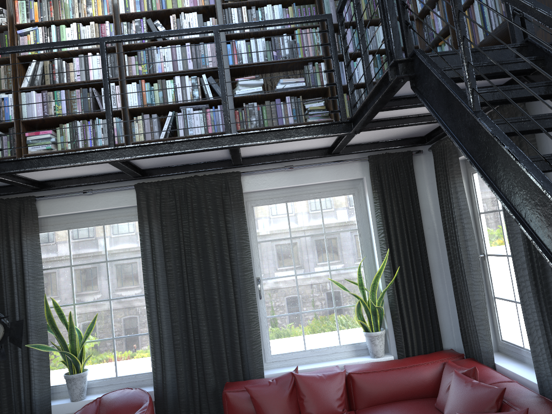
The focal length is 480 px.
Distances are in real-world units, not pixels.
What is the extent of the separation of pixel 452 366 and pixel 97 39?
11.5 feet

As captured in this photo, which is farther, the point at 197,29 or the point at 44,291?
the point at 44,291

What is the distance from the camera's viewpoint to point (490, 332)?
3.64 metres

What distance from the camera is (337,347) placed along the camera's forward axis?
4.31 meters

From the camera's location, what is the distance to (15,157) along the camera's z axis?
4.04 metres

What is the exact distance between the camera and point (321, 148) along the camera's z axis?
14.2 ft

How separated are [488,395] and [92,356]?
322 centimetres

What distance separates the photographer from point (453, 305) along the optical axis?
4279mm

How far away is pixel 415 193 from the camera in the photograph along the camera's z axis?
430 centimetres

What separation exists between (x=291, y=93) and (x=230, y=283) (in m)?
1.74

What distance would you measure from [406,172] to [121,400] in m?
3.04

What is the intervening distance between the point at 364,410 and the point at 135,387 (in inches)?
78.5

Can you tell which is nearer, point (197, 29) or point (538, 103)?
point (538, 103)

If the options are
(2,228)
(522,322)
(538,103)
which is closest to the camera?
(538,103)

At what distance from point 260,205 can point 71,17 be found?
2358 mm

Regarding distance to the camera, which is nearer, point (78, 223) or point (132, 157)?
point (132, 157)

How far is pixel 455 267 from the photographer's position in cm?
393

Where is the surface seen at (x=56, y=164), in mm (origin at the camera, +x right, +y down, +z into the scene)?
(-1551, -167, 3372)

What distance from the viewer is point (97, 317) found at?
429 centimetres

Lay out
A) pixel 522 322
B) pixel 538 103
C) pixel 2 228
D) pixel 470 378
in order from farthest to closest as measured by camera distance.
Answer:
pixel 2 228 → pixel 522 322 → pixel 470 378 → pixel 538 103

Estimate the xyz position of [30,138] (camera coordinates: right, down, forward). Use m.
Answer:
(-2.08, -0.42, 4.04)

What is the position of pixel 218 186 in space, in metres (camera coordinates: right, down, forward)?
(-0.51, -0.01, 4.22)

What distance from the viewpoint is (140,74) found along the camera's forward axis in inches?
163
